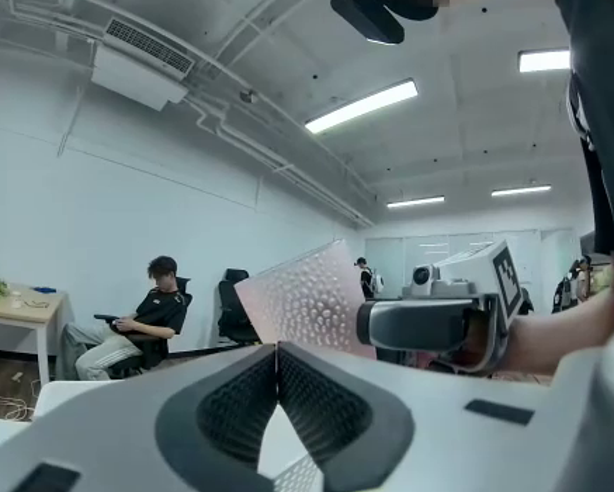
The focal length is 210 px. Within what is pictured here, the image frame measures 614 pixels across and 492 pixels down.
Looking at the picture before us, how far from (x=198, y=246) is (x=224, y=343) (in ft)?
4.610

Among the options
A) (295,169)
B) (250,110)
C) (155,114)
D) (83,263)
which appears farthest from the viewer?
(295,169)

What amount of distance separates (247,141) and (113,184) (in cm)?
164.0

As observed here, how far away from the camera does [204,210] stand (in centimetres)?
252.2

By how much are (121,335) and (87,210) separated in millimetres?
1331

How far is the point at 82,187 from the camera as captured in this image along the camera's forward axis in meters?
1.362

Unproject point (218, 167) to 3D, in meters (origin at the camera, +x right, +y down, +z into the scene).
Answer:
(-1.228, -1.104, 2.702)

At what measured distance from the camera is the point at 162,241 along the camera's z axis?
6.826 feet

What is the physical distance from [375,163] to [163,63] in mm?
4360

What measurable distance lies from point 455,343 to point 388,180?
5.372 m

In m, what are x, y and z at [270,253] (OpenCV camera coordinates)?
(-0.597, 0.130, 3.447)

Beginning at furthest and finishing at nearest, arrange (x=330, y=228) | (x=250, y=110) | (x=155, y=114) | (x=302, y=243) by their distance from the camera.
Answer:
(x=330, y=228) > (x=302, y=243) > (x=250, y=110) > (x=155, y=114)

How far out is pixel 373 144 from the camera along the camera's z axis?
386.8cm

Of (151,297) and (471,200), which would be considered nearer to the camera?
(151,297)

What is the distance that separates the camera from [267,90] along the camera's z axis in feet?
8.418

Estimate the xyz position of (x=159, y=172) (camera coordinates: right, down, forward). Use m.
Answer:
(-1.705, -0.865, 2.036)

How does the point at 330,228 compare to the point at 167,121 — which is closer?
the point at 167,121

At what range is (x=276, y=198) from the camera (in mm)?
3604

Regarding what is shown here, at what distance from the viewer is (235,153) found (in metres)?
2.933

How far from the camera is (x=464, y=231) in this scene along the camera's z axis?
15.461 ft

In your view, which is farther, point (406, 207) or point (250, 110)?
point (406, 207)

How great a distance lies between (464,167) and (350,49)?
138.64 inches

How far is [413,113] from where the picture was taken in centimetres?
292.8
